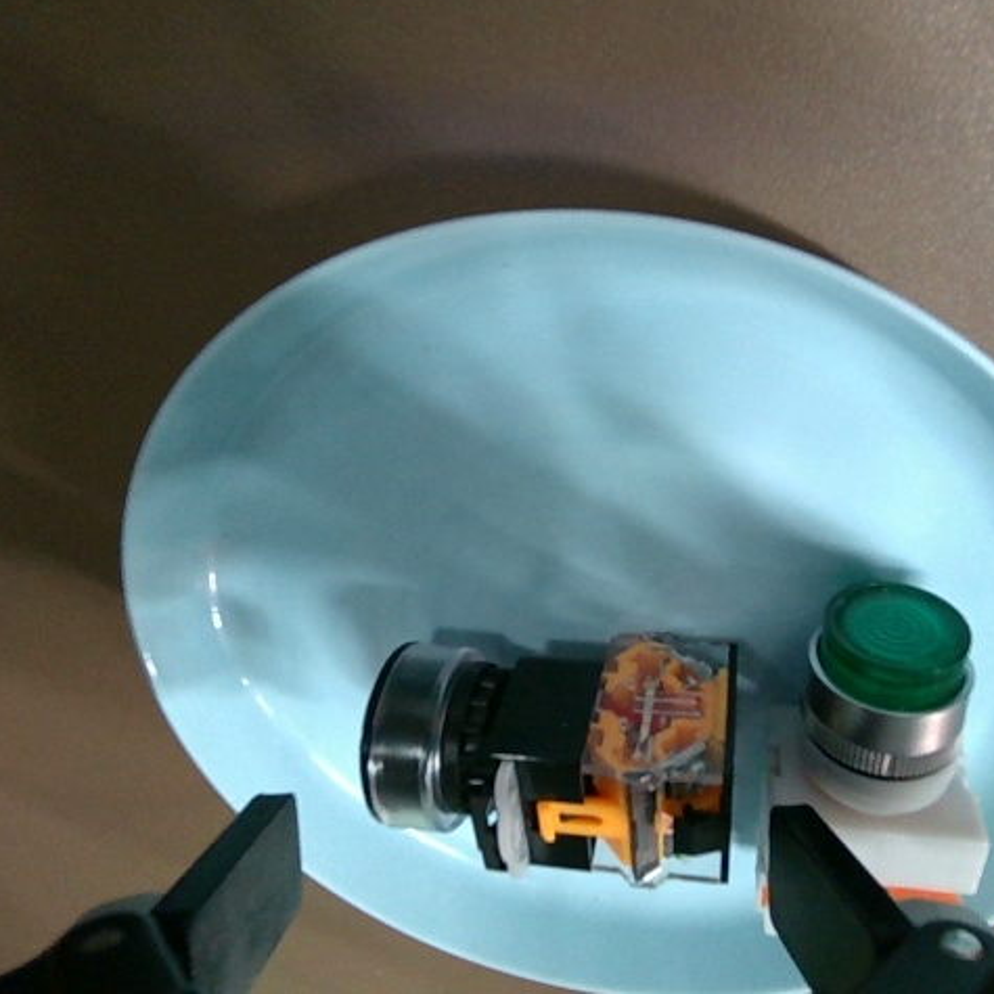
**Question:** Which direction, right or left, would a robot push the light blue plate at (528, 427) to get it to the green button?
(1) left
(2) right
**Answer:** (2) right

**Question:** Judging by the image, which way, down or up, should the light blue plate at (528, 427) go to reach the green button?
(1) down
(2) up
**Answer:** (1) down

**Question:** Is the green button narrow enough to fit in a gripper that opens to 1.2 centimetres?
(1) No
(2) Yes
**Answer:** (1) No

